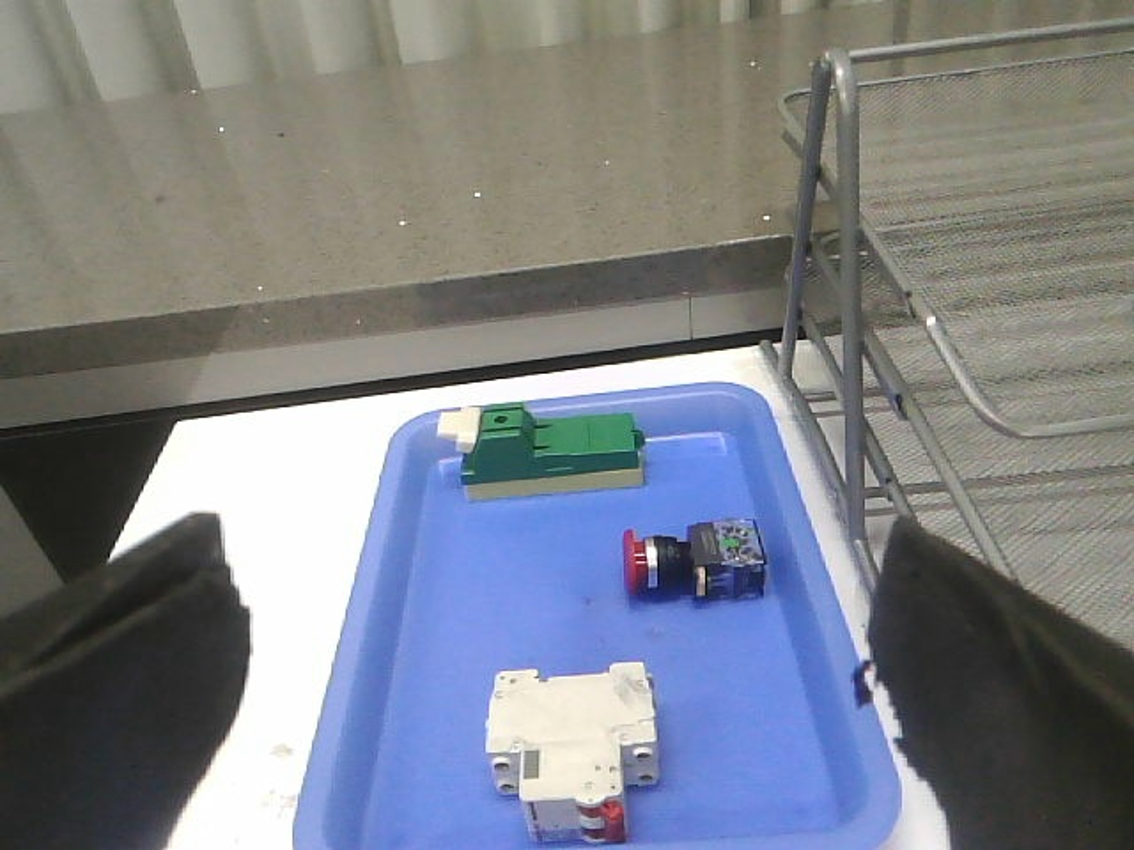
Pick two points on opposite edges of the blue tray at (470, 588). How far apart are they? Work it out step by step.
True size ≈ 25.6 cm
Opposite edges: (346, 617), (842, 617)
Size in the image = 842 - 346 = 496 px
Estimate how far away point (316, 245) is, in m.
0.709
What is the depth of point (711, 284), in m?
0.654
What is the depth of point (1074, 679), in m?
0.067
